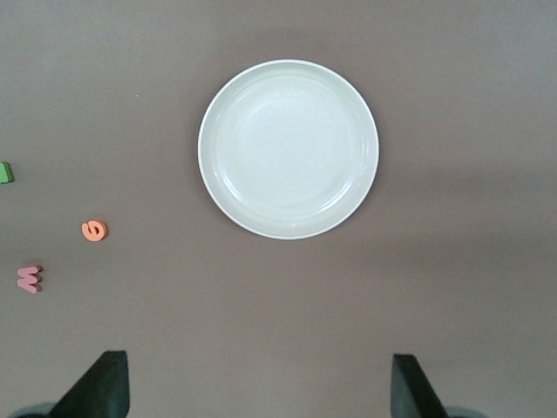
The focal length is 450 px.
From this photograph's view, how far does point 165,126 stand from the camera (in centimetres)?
51.1

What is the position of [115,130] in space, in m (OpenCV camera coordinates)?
(-0.186, -0.090, 0.514)

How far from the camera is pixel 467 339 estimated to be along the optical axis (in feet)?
1.90

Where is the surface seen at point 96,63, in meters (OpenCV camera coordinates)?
(-0.199, -0.160, 0.493)

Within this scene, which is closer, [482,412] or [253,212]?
[253,212]

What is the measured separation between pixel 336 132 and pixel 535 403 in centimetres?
46.7

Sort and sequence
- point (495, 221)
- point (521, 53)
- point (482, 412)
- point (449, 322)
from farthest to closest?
point (482, 412)
point (449, 322)
point (495, 221)
point (521, 53)

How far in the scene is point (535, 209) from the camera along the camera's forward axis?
526 millimetres

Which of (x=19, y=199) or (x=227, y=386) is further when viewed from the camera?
(x=227, y=386)

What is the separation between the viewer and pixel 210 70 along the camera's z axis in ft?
1.62

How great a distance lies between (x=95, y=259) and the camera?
1.839 ft

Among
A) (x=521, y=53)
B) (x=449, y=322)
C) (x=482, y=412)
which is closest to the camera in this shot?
(x=521, y=53)

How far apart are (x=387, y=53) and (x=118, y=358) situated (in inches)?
17.20

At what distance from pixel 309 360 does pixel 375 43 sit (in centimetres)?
40.2

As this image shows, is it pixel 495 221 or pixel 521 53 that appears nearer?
pixel 521 53

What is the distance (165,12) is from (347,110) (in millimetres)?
222

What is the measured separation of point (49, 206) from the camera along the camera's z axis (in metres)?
0.54

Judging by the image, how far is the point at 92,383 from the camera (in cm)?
12.8

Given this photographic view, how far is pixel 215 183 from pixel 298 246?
0.12 meters

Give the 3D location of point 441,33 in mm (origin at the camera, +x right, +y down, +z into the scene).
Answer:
(177, -191, 474)

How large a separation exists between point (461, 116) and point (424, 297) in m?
0.23

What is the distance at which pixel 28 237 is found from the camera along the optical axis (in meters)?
0.55

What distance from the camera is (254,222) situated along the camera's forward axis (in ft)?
1.72
